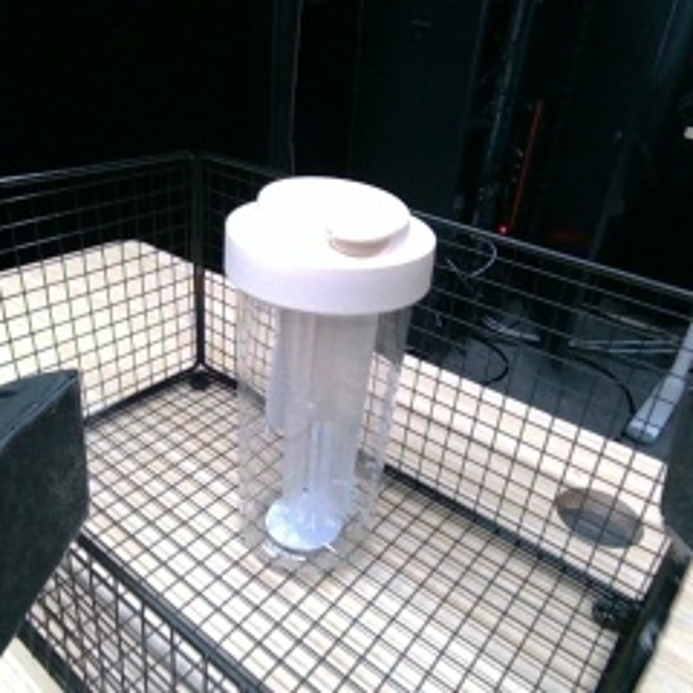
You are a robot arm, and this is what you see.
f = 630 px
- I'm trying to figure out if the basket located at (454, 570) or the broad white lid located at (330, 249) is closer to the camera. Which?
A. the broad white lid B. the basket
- A.
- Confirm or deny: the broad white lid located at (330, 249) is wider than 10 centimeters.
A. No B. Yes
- A.
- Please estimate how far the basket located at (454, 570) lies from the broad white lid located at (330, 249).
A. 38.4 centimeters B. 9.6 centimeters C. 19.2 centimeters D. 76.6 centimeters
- C.
